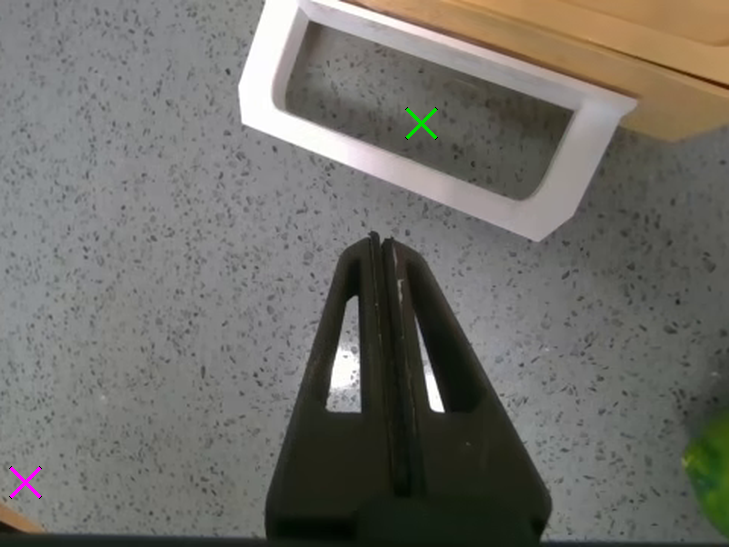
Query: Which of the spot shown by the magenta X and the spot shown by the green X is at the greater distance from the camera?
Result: spot shown by the magenta X
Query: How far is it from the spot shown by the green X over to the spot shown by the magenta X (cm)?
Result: 33.5
